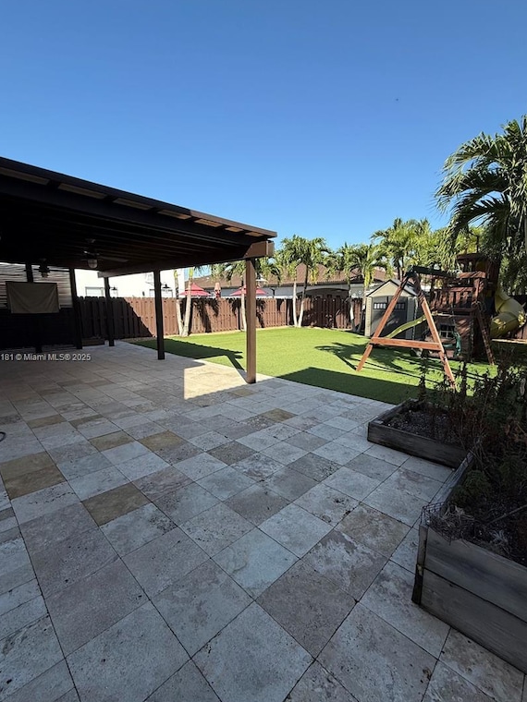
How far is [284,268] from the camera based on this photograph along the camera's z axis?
16122mm

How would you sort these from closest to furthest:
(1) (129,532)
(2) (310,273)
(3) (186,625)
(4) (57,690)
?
1. (4) (57,690)
2. (3) (186,625)
3. (1) (129,532)
4. (2) (310,273)

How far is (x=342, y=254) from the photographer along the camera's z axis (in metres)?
16.2

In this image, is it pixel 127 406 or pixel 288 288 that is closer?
pixel 127 406

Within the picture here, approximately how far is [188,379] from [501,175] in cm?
600

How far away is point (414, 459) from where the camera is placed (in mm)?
3196

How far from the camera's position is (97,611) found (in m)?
1.60

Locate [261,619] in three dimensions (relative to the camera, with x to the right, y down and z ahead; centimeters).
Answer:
(-1, 133, 155)

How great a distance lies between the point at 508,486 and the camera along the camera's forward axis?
77.8 inches

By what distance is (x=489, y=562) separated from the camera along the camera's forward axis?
1.37 metres

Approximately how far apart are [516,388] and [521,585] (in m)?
2.32

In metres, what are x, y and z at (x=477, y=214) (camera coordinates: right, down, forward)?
(3.29, -2.09, 4.92)

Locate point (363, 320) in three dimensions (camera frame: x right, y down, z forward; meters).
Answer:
(4.70, -1.43, 14.95)

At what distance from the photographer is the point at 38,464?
3122 millimetres

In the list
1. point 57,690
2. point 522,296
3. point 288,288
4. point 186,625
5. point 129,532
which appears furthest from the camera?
point 288,288

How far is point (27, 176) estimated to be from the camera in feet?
10.2

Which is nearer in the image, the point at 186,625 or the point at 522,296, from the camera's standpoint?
the point at 186,625

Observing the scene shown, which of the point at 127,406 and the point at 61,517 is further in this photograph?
the point at 127,406

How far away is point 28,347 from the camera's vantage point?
1013 cm

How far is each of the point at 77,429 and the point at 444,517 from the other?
4.02 metres

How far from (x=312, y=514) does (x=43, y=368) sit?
787cm

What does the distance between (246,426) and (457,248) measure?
4.94 m

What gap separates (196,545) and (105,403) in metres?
3.67
